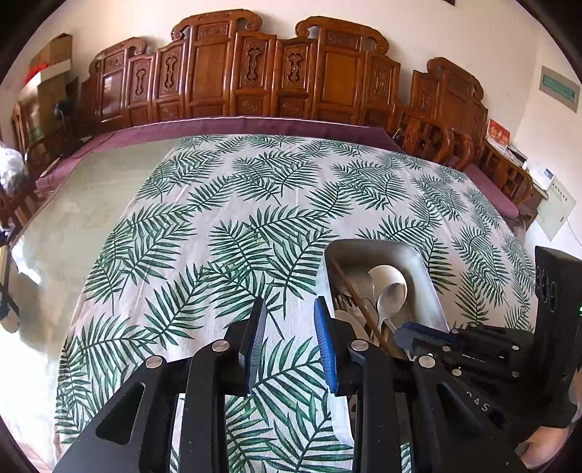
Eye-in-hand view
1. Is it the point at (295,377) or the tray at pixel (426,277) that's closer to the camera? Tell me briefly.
The point at (295,377), I think.
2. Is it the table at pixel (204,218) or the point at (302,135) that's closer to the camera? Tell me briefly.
The table at pixel (204,218), I think.
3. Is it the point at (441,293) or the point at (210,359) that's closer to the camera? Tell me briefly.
The point at (210,359), I think.
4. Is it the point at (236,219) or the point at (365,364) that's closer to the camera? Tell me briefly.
The point at (365,364), I think.
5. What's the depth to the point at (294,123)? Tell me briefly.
Somewhere near 37.8 inches.
